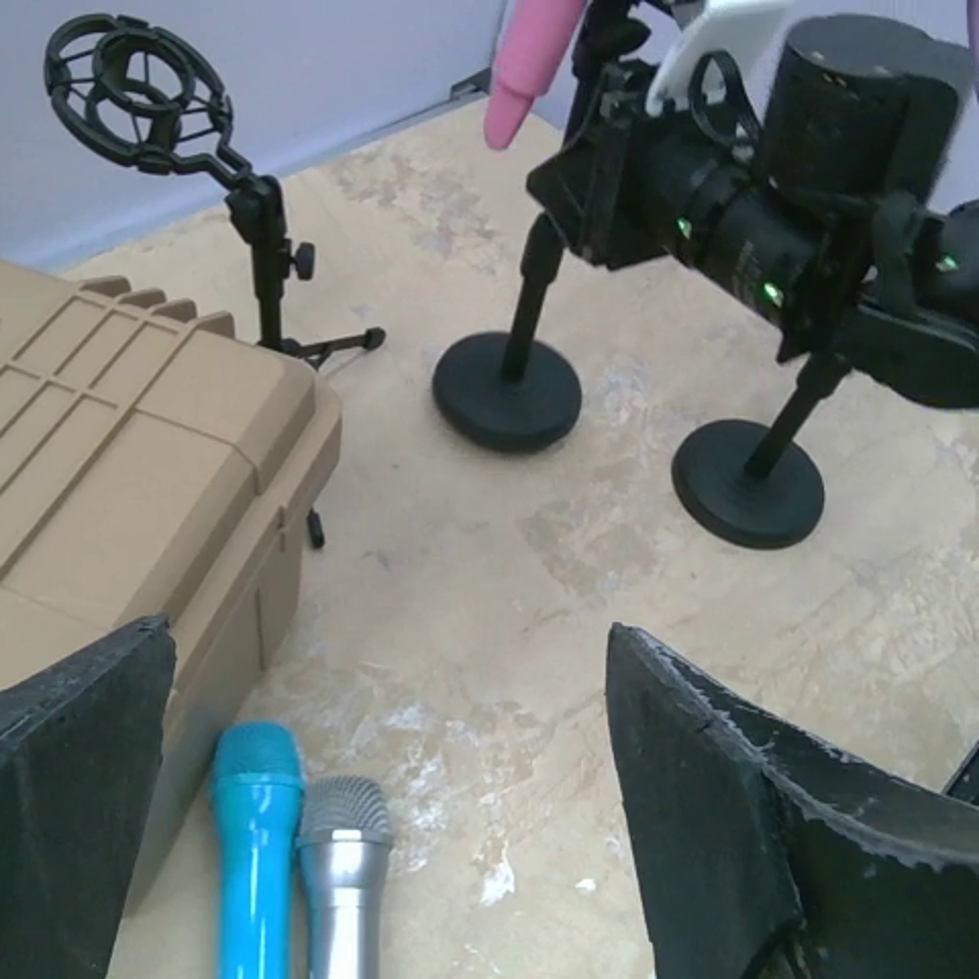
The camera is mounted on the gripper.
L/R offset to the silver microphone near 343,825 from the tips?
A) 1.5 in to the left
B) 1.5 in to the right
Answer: A
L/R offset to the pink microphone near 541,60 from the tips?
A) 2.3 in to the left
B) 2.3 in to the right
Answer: B
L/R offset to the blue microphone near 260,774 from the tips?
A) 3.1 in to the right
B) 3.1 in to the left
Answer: B
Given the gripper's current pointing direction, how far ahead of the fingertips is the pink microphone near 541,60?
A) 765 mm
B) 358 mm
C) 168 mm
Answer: B
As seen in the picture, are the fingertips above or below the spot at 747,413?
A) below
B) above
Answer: A
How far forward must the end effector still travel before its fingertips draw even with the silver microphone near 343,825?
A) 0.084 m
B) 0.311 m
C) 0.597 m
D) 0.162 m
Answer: A
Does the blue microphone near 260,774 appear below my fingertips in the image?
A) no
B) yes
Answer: B
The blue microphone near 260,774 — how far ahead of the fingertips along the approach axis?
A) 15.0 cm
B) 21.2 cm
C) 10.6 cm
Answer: C
